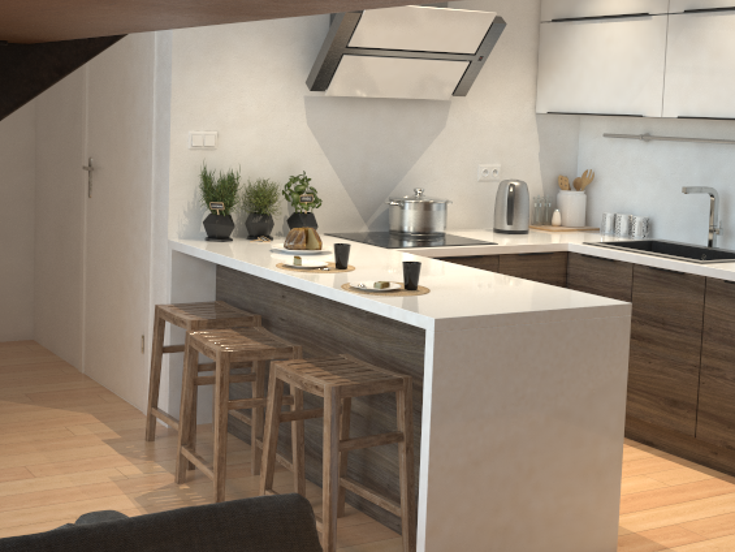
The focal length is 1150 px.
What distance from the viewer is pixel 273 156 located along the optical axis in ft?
17.4

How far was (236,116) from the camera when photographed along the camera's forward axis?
5174 millimetres

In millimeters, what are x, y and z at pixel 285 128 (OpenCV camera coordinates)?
(-380, -686, 5322)

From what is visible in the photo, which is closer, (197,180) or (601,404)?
(601,404)

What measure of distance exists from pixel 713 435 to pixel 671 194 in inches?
54.0

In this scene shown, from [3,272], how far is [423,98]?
2778mm

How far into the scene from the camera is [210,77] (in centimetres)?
507

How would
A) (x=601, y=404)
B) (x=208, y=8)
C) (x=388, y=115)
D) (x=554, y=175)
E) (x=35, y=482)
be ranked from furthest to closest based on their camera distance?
(x=554, y=175) → (x=388, y=115) → (x=35, y=482) → (x=601, y=404) → (x=208, y=8)

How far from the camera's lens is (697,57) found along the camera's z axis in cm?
522

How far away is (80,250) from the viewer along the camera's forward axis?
6073mm

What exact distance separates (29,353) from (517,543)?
3656 millimetres

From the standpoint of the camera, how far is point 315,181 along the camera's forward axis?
5.45 m

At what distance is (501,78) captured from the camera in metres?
5.97

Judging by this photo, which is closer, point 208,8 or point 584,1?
point 208,8

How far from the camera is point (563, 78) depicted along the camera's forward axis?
5.93 m

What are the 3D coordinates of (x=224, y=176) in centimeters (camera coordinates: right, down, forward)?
(-64, -45, 512)

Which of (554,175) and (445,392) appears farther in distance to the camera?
(554,175)

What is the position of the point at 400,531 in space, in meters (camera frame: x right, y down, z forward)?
(0.11, 0.88, 4.05)

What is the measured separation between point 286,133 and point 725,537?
252cm

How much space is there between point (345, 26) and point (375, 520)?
215 cm

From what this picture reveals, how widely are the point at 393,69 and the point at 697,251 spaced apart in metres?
1.65

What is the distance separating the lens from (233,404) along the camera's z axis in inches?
161

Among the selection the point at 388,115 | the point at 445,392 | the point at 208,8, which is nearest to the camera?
the point at 208,8
